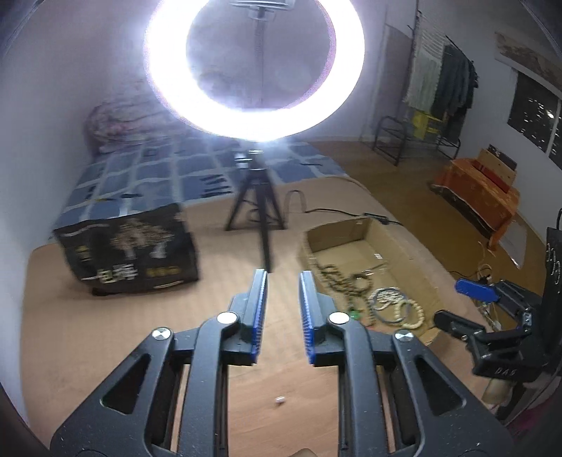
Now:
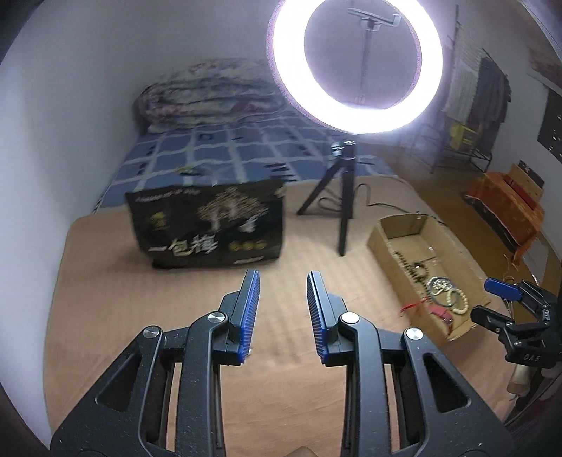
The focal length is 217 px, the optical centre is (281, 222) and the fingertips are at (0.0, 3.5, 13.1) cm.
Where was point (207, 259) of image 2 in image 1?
[132, 285]
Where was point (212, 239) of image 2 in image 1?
[131, 267]
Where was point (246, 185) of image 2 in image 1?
[146, 213]
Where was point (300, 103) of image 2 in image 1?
[183, 115]
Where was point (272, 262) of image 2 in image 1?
[193, 284]
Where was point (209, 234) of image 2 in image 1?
[127, 263]
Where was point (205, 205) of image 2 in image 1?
[114, 236]
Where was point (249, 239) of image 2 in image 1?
[161, 265]
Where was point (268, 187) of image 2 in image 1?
[166, 214]
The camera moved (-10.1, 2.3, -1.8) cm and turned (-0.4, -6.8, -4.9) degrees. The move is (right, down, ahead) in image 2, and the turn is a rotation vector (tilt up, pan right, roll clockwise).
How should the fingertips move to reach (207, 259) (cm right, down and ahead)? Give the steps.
Same point in image 1: (132, 285)
Lens distortion: too large to triangulate
Depth by eye ~ 33.1 cm
Right of the camera ~ -12.0 cm
Down from the camera ~ 6.0 cm
Offset = (right, down, depth) - fingertips = (-12.0, 6.0, 33.1) - (0.0, 3.5, 13.1) = (-12.0, 2.5, 20.0) cm
If I closed now, would that point be between the fingertips? no
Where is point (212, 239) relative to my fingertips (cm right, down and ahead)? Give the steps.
Same point in image 1: (131, 267)
Lens distortion: too large to triangulate
Depth by eye ~ 31.8 cm
Right of the camera ~ -10.5 cm
Down from the camera ~ 2.6 cm
Offset = (right, down, depth) - fingertips = (-10.5, 2.6, 31.8) - (0.0, 3.5, 13.1) = (-10.5, -0.9, 18.7) cm
If I closed now, would that point be between the fingertips? no
